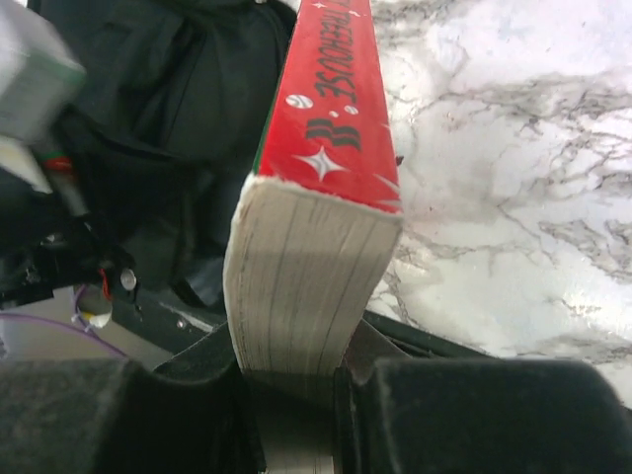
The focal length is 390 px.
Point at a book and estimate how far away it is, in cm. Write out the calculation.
Pixel: (317, 226)
Edge pixels: (251, 172), (402, 220)
Size in pixels = √((402 - 251)² + (220 - 172)²) = 158 px
Actual size ≈ 2.3 cm
Distance from the camera = focal length × actual size / size in pixels = 390 × 2.3 / 158 = 5.7 cm
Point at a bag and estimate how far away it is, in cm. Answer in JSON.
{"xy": [161, 128], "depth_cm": 37.6}
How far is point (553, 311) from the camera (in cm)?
29.4
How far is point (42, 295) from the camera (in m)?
0.46
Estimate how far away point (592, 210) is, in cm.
27.4
